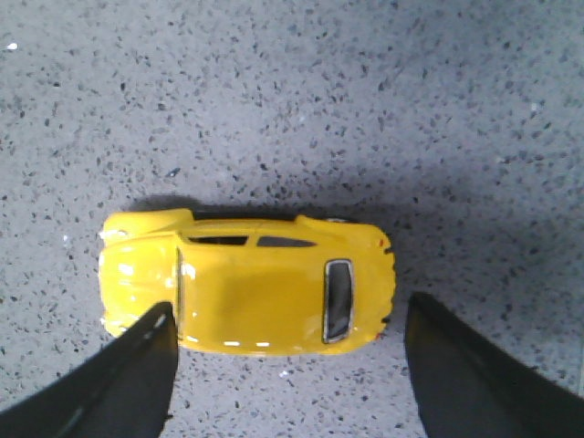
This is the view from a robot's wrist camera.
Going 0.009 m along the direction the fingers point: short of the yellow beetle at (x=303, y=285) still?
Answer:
Yep.
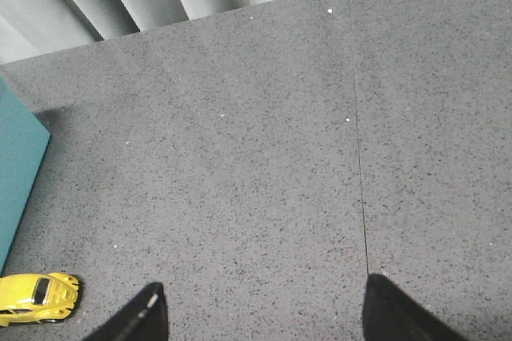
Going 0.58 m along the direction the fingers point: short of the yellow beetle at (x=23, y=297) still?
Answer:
Nope.
